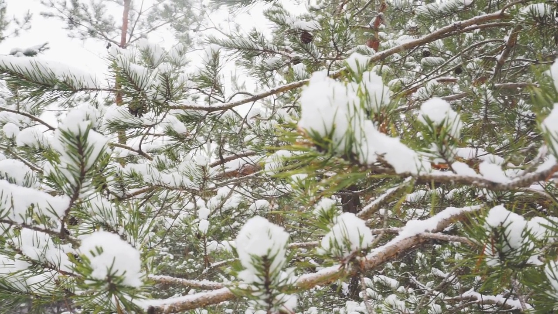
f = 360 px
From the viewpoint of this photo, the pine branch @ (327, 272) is 0.668 metres away.
